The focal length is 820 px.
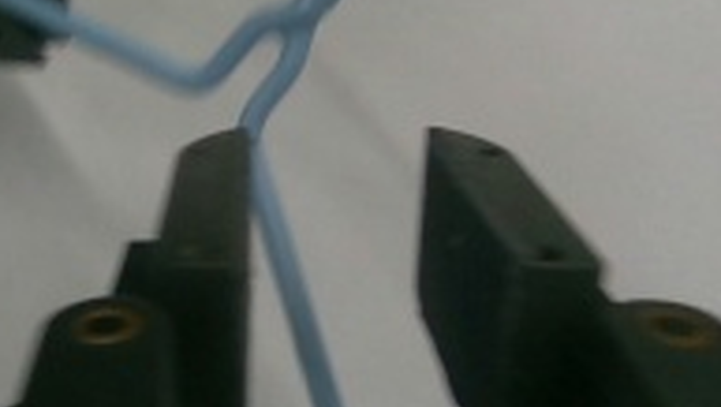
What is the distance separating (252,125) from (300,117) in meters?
0.01

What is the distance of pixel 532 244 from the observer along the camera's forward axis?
0.265ft

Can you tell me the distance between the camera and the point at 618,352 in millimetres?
72

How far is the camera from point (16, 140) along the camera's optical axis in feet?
0.62

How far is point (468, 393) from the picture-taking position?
0.09 meters

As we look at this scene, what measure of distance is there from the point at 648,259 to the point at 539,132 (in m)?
0.04

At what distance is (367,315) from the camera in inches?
7.34

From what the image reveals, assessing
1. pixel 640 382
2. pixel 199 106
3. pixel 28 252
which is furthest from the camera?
pixel 199 106

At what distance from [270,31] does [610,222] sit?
3.82 inches

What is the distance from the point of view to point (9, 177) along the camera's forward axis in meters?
0.19

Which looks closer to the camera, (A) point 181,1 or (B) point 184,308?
(B) point 184,308

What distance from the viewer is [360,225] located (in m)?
0.19

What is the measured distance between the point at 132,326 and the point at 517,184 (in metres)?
0.04

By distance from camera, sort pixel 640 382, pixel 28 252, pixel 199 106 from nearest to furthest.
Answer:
pixel 640 382, pixel 28 252, pixel 199 106

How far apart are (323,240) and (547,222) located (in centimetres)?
11.0

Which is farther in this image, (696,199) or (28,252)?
(696,199)

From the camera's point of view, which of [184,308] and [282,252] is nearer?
[184,308]

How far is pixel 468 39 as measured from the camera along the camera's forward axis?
0.718ft

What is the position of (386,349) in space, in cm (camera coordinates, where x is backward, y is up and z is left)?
(-18.4, -3.2, -0.5)

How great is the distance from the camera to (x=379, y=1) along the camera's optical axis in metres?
0.22

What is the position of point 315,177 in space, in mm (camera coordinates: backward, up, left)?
(-198, 6, 11)

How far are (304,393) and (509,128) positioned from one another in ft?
0.28

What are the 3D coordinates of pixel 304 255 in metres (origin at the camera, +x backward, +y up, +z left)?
(-0.189, -0.012, 0.014)
